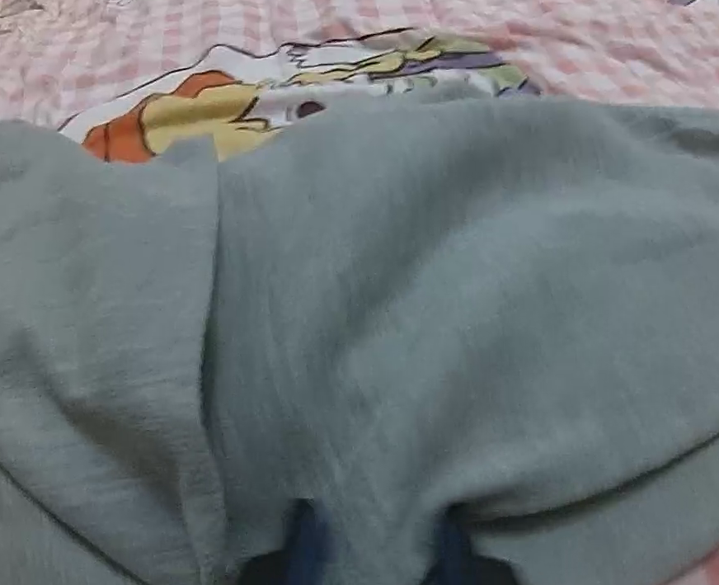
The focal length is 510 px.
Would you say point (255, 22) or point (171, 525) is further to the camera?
point (255, 22)

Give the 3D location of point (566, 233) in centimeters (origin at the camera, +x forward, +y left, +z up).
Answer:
(16.4, -7.0, 2.2)

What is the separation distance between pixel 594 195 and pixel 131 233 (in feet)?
0.54

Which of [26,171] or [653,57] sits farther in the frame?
[653,57]

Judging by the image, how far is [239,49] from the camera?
36.4 cm

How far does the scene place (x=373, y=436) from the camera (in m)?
0.12

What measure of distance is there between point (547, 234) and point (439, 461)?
88 mm

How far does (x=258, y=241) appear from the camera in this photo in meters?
0.14

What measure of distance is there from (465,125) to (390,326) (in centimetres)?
8.5

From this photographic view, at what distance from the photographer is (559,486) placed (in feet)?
0.38

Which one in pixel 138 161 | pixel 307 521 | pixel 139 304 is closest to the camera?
pixel 307 521

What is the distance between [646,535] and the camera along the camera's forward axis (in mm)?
111

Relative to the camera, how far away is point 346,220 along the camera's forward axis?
0.15 metres

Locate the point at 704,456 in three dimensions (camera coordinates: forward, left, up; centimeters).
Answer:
(12.3, -10.7, -4.6)

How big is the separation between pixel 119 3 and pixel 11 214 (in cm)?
47.5

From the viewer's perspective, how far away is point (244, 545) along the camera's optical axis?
0.11 meters

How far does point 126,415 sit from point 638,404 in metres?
0.14

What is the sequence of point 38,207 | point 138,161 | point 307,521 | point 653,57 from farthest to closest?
point 653,57
point 138,161
point 38,207
point 307,521

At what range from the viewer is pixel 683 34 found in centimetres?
40.3

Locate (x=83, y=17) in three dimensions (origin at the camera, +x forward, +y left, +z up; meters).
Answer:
(0.462, 0.313, 0.335)

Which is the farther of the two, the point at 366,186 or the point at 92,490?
the point at 366,186

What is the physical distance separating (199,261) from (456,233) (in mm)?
80

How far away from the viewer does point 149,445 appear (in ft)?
0.36
